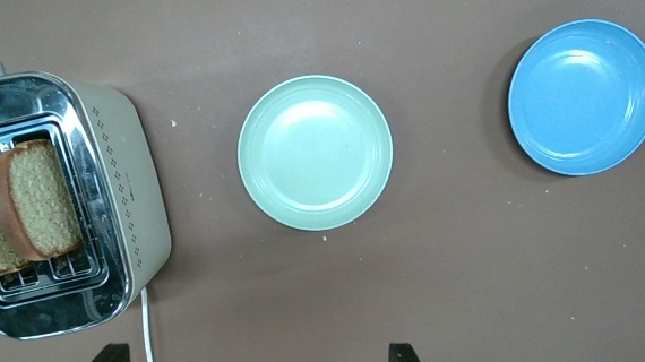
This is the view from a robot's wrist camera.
Prompt: If the gripper sweeps from the far right of the camera view to the far left, does it pass the toaster before or after passing its current position?
Response: after

Prompt: If the wrist turned the camera away from the toaster, would it be turning left or right?
Response: right

